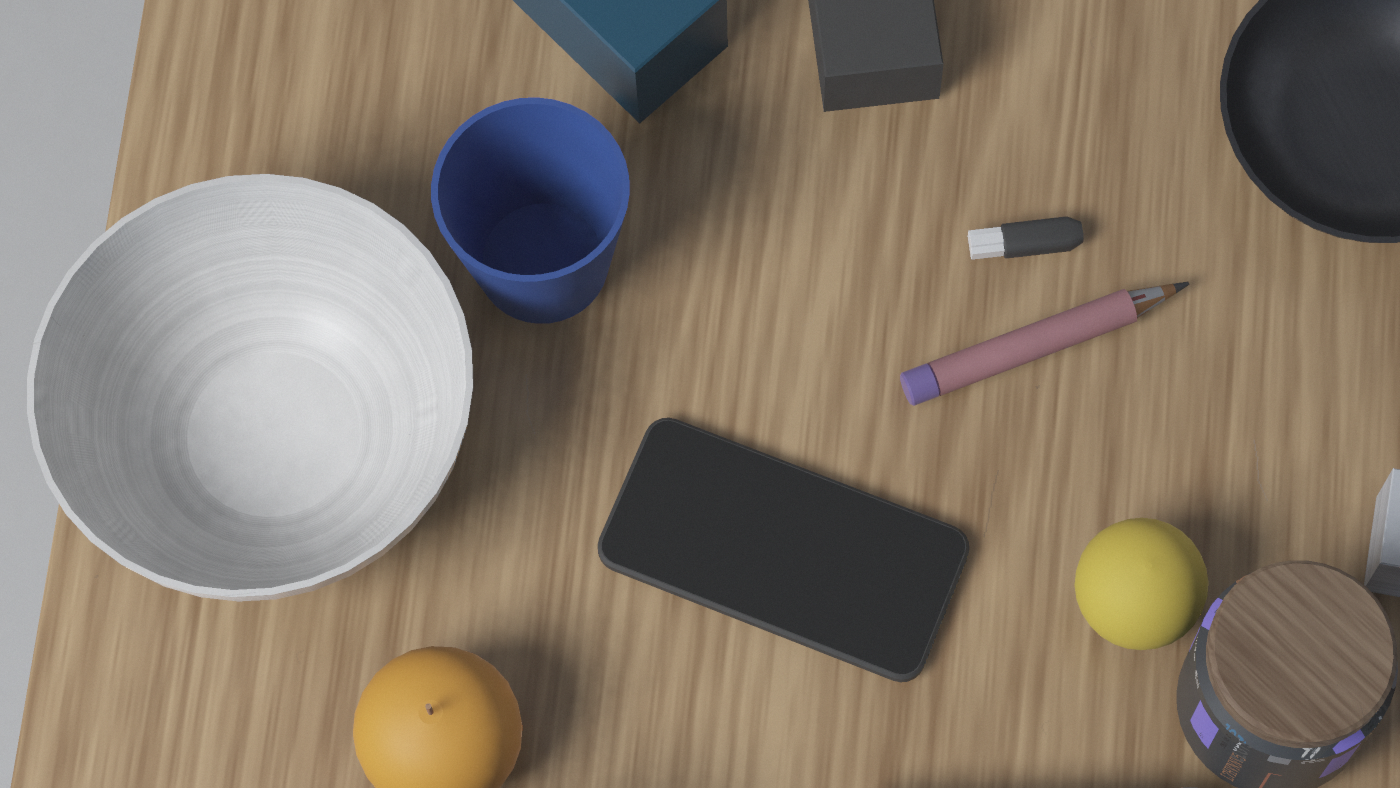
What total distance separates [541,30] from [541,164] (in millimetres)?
91

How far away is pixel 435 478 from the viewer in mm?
1452

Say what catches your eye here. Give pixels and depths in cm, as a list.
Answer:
- marker [1032,342]: 150.0 cm
- bowl [250,387]: 151.2 cm

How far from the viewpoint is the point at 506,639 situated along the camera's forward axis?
147.7 centimetres

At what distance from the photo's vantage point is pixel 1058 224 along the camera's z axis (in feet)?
4.990

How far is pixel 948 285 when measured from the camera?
1.526m

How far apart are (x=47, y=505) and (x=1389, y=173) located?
3.398 feet

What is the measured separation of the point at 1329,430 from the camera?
1.500 meters

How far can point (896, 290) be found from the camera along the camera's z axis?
152.6 cm

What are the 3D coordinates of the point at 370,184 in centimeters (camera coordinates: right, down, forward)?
(-15.1, -9.6, 154.7)

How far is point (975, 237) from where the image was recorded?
4.989ft

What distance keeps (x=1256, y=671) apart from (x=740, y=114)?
36.8 cm

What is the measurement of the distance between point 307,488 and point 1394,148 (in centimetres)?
51.5

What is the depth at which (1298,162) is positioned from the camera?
153.8 cm

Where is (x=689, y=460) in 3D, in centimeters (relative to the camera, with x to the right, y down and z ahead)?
(-0.5, 2.9, 149.3)
